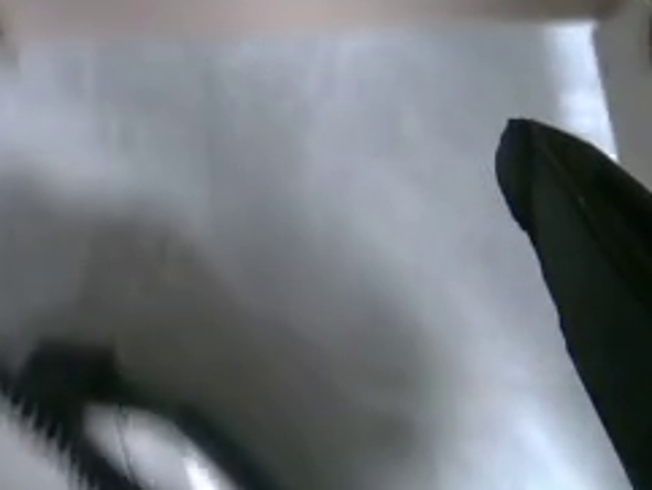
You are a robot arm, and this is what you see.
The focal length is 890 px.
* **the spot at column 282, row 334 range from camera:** 0.722 meters
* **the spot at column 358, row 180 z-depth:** 0.711 meters
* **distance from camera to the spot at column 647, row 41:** 0.493 meters
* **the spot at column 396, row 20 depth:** 0.577 meters
